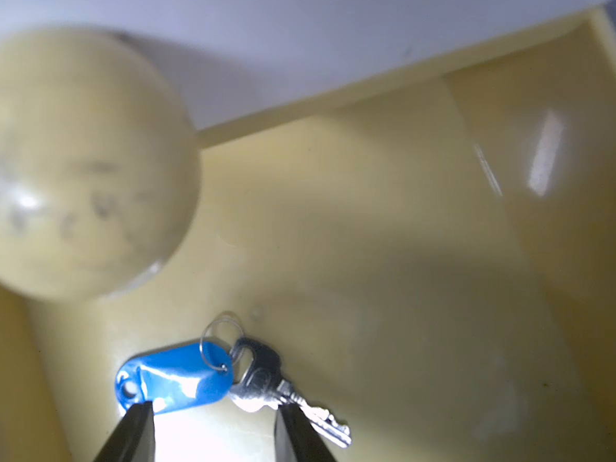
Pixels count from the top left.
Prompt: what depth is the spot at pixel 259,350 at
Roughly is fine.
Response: 14 cm.

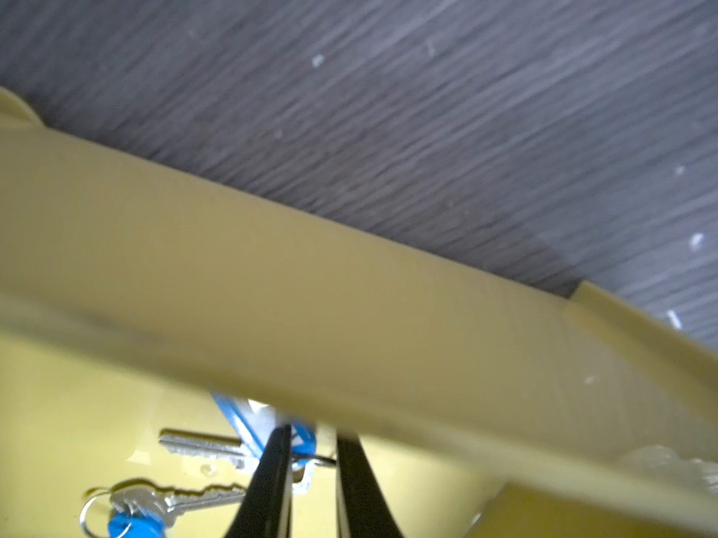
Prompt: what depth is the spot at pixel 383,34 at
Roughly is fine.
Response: 6 cm.

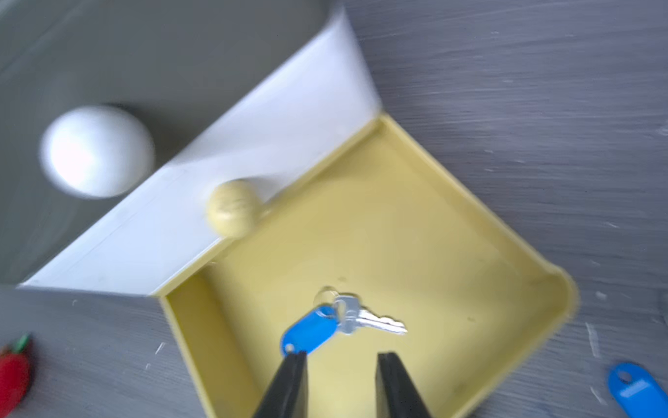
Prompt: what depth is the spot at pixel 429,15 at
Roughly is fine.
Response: 29 cm.

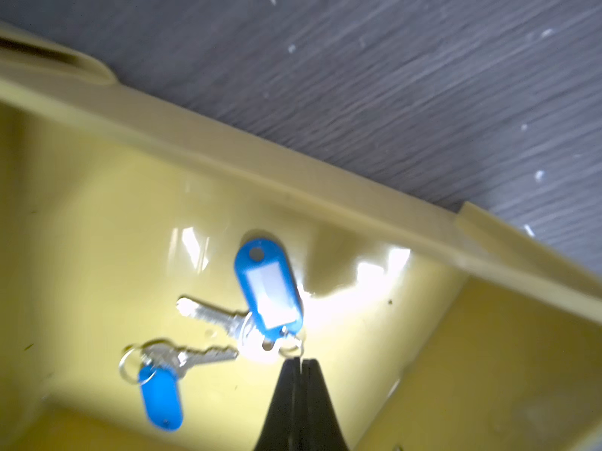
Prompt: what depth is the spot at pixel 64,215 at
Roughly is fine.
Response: 12 cm.

